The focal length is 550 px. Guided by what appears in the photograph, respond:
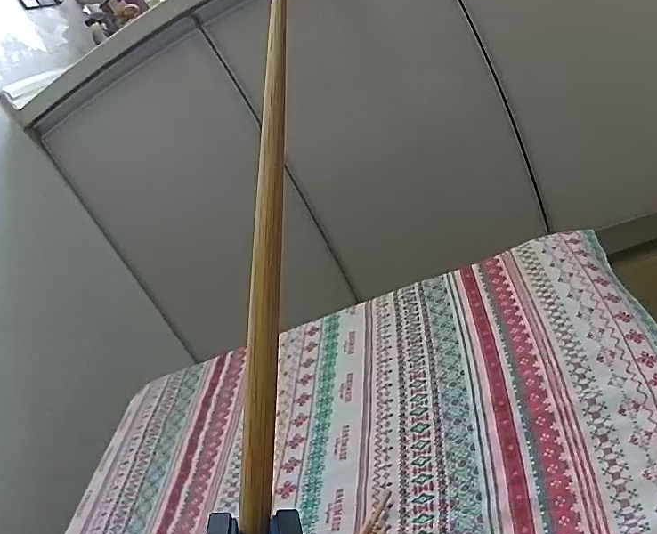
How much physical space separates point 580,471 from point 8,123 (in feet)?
3.51

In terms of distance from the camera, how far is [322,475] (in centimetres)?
42.3

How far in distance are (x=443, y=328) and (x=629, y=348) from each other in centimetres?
18.8

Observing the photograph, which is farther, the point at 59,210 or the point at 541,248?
the point at 59,210

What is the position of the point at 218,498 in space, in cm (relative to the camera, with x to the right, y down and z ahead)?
(-9.6, 20.4, 44.8)

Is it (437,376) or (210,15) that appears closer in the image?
(437,376)

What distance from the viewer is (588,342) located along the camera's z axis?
41.5 centimetres

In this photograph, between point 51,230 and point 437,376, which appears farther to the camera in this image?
point 51,230

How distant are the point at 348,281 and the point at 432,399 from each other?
64.7 centimetres

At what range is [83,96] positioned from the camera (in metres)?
0.94

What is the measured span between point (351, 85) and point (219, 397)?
578mm

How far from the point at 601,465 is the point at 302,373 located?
33.0cm

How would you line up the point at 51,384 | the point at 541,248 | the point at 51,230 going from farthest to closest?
the point at 51,230 → the point at 51,384 → the point at 541,248

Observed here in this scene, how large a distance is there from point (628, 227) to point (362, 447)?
818 millimetres

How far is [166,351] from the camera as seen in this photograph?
112.5 centimetres

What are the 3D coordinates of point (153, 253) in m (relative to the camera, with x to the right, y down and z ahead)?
(-0.356, -0.036, 1.091)

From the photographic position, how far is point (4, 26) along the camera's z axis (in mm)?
993

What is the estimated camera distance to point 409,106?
0.91 metres

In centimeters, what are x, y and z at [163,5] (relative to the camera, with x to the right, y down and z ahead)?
(-26.0, -46.3, 84.0)

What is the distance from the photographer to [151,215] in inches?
41.30

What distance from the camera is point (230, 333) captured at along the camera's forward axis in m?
1.17

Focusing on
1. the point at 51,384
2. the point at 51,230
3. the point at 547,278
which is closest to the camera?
the point at 547,278

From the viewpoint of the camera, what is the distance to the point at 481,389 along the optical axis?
429 mm
